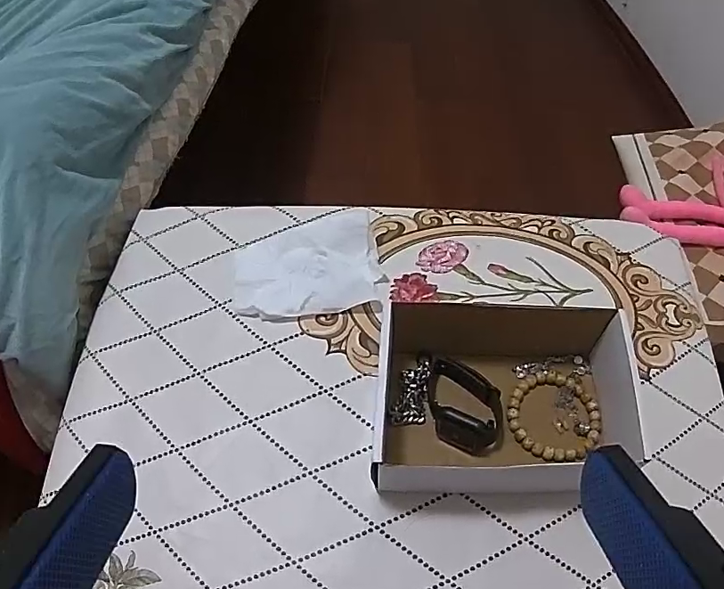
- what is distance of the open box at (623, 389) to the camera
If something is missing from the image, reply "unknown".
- 34.6 cm
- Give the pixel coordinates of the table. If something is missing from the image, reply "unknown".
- (263, 532)
